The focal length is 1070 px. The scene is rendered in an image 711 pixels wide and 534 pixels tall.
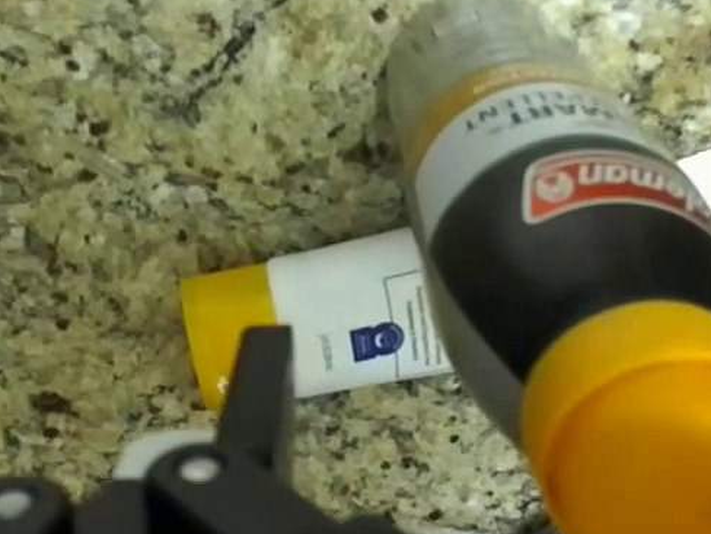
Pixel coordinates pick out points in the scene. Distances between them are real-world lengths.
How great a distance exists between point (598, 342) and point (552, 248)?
2.2 cm

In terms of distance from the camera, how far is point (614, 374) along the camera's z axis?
0.425 feet

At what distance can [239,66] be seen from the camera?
297 millimetres

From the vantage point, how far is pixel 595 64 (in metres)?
0.299

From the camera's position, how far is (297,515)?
105 millimetres

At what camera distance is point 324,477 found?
0.358 metres

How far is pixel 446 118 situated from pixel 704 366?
9.0 centimetres

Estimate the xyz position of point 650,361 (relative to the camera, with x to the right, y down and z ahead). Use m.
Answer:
(0.036, 0.011, 0.129)

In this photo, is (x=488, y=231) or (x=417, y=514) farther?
(x=417, y=514)

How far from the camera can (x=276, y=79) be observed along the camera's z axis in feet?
0.980

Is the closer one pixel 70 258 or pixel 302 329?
pixel 302 329

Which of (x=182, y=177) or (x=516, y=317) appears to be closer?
(x=516, y=317)

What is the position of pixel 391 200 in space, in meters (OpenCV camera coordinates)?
(0.011, -0.020, 0.315)

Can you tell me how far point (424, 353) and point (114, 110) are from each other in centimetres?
11.2

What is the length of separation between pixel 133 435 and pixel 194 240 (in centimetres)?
7.3

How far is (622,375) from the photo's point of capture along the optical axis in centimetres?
12.9

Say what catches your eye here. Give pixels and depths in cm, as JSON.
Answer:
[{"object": "yellow-orange cap", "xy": [672, 457], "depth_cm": 12.7}]

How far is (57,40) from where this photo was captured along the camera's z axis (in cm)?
29.3
